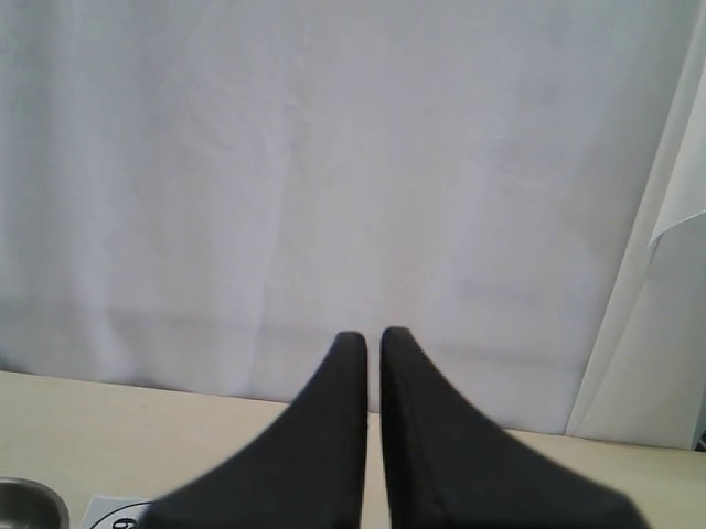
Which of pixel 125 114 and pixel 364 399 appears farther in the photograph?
pixel 125 114

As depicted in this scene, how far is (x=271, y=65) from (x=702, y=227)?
578 mm

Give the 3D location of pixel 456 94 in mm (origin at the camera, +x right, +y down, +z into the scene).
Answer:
(131, -187, 684)

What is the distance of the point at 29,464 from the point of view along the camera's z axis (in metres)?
0.638

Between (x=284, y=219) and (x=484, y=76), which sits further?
(x=284, y=219)

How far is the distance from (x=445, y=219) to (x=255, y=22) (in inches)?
13.66

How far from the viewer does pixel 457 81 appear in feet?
2.231

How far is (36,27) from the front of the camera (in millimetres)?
689

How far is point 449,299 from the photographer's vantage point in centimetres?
76.2

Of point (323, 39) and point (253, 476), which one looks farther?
point (323, 39)

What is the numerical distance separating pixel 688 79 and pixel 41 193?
0.841m

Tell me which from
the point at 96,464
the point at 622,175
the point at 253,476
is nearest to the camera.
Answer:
the point at 253,476

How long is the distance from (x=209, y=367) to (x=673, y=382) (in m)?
0.664

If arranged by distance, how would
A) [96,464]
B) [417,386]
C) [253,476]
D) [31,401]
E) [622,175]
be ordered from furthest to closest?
[31,401] → [622,175] → [96,464] → [417,386] → [253,476]

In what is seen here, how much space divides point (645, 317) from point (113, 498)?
0.693 m

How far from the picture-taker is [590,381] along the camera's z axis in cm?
77.5

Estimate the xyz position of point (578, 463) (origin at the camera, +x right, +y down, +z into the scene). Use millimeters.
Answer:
(308, 300, 745)

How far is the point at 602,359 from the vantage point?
76.3cm

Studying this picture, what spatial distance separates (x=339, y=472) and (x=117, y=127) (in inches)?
29.41

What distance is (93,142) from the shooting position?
0.728m

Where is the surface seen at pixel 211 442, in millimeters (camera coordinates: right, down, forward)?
(-183, 260, 711)

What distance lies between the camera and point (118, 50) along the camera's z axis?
0.692m

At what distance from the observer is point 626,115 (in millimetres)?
680
